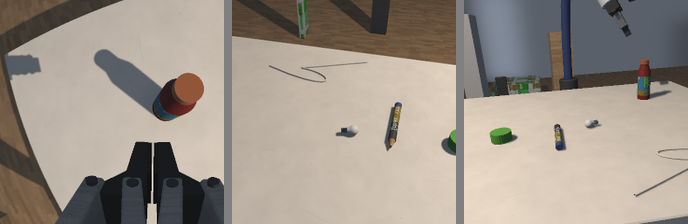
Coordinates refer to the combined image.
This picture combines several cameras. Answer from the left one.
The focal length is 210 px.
Q: Need depth of the bottle at (182,92) from the camera. Give it in cm.
A: 18.7
Q: is the camera less than 20 centimetres away from the spot at (62,143)
A: No
Q: If I'm looking through this camera, how far away is the spot at (179,63) in cm?
A: 32.6
Q: Give the depth of the spot at (109,68) relative to the camera. Give it in cm.
A: 33.4
Q: Is the camera more than 50 centimetres away from the spot at (146,28)?
A: No
Q: What is the depth value of the spot at (72,21) in cm?
A: 35.2
Q: I'd like the distance from the camera to the spot at (219,50). Give it in cm.
A: 32.3
Q: how far is it the bottle at (182,92) to the spot at (109,68)
Give it in cm.
A: 17.2
